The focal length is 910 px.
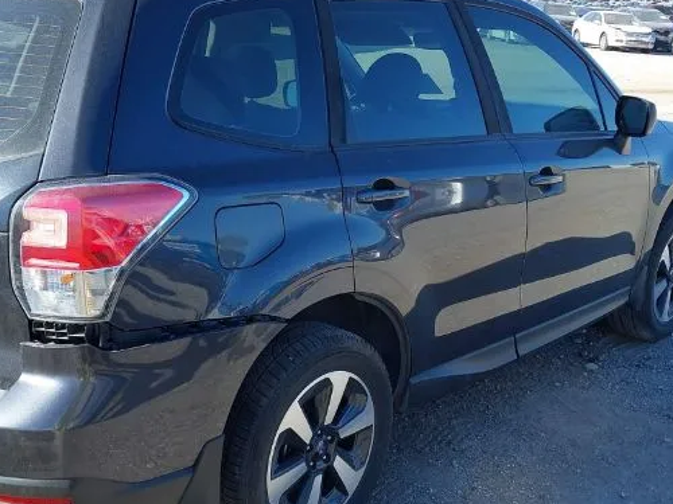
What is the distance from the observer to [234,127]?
8.96 ft

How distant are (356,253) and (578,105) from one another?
1.87 meters

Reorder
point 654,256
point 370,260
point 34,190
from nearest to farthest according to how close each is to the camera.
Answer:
point 34,190 → point 370,260 → point 654,256

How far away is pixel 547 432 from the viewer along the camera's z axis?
4.09m

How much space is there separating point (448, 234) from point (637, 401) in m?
1.69

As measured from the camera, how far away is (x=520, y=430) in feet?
13.4

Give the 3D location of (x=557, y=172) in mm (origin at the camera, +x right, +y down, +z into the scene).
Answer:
(944, -339, 3946)

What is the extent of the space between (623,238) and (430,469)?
5.44 feet

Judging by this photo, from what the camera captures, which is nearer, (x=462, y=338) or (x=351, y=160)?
(x=351, y=160)

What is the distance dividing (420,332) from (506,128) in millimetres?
983

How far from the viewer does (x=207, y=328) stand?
8.31ft

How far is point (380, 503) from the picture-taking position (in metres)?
3.45

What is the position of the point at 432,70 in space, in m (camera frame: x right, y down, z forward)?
(0.38, -0.71, 3.60)

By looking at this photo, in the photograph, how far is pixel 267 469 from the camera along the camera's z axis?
2.81 metres

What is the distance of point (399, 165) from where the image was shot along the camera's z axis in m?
3.19

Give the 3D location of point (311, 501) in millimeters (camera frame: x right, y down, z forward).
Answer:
(-84, 840, 3063)

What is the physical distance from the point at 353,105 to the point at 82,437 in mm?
1463

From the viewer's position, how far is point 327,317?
10.3 ft

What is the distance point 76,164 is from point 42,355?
1.66ft

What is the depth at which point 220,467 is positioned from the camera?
8.88 feet

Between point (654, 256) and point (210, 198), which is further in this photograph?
point (654, 256)

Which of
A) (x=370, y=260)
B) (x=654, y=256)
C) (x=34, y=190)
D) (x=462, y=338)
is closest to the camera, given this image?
(x=34, y=190)
